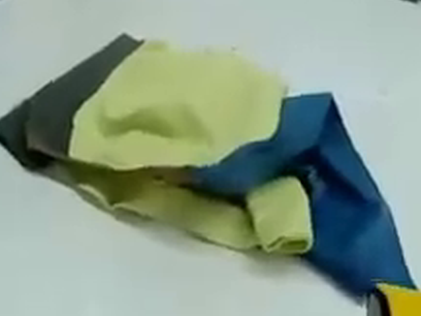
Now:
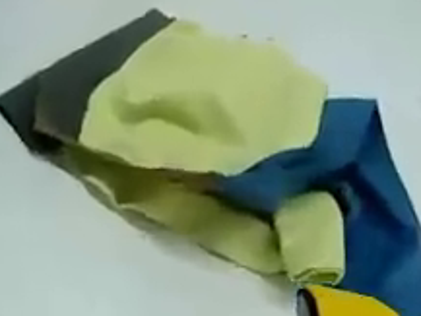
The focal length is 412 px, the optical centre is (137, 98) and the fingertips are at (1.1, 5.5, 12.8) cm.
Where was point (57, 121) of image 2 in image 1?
[47, 140]
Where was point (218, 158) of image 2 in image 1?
[190, 155]
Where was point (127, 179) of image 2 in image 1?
[115, 183]
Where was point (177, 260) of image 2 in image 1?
[164, 248]
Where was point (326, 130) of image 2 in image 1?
[286, 123]
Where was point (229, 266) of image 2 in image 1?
[213, 248]
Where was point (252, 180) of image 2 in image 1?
[225, 170]
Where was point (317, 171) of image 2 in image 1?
[281, 158]
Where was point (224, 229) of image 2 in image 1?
[203, 215]
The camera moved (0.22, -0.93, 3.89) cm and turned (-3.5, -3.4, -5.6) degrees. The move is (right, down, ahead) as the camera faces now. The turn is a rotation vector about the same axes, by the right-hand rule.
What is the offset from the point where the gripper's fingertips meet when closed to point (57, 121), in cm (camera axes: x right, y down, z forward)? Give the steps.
Match in image 1: (47, 140)
Lens distortion: small
Corrected for the turn = (47, 140) rotated by (3.5, 3.4, 5.6) degrees = (70, 107)
Disparity in y = 107 − 121 = -14 px
Pixels from centre = 107 − 98 = 9 px
Depth = (focal length × move down − pixels from centre × move ahead) / disparity = (412 × (-0.93) − 9 × 3.89) / (-14) = (-383.16 − 35.01) / (-14) = -418.17 / (-14) = 29.9 cm
Right of the camera = (x − centre x) × depth / focal length = (57 − 137) × 29.9 / 412 = -5.8 cm
Down from the camera = (y − centre y) × depth / focal length = (121 − 98) × 29.9 / 412 = 1.7 cm
From the fingertips = (right, down, depth) − fingertips = (-5.8, 1.7, 29.9) − (1.1, 5.5, 12.8) = (-6.9, -3.8, 17.1) cm
If I closed now, would that point be between the fingertips? no
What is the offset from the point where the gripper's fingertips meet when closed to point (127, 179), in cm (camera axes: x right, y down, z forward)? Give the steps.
Match in image 1: (115, 183)
Lens distortion: small
Corrected for the turn = (115, 183) rotated by (3.5, 3.4, 5.6) degrees = (133, 156)
Disparity in y = 156 − 179 = -23 px
Pixels from centre = 156 − 98 = 58 px
Depth = (focal length × move down − pixels from centre × move ahead) / disparity = (412 × (-0.93) − 58 × 3.89) / (-23) = (-383.16 − 225.62) / (-23) = -608.78 / (-23) = 26.5 cm
Right of the camera = (x − centre x) × depth / focal length = (127 − 137) × 26.5 / 412 = -0.6 cm
Down from the camera = (y − centre y) × depth / focal length = (179 − 98) × 26.5 / 412 = 5.2 cm
From the fingertips = (right, down, depth) − fingertips = (-0.6, 5.2, 26.5) − (1.1, 5.5, 12.8) = (-1.7, -0.3, 13.7) cm
If I closed now, would that point be between the fingertips? no
